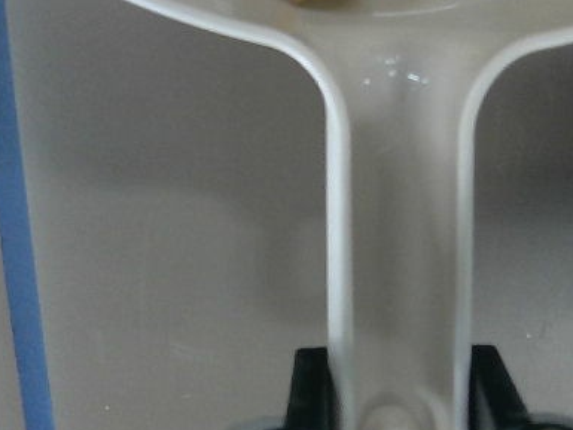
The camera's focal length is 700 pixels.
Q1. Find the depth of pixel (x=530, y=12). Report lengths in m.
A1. 0.170

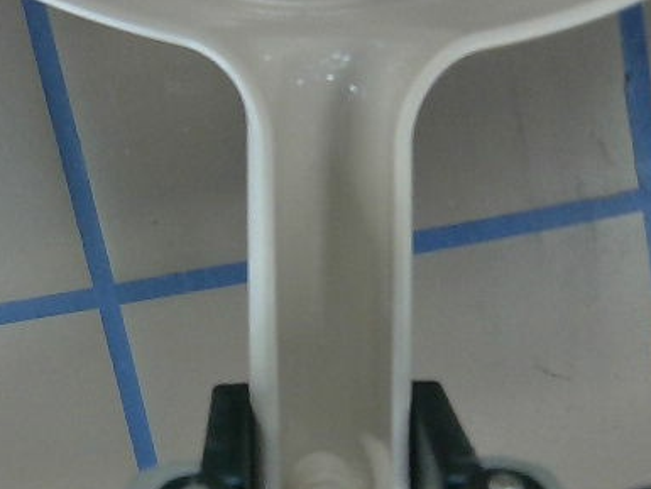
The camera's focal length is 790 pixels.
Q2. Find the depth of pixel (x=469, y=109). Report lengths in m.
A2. 0.331

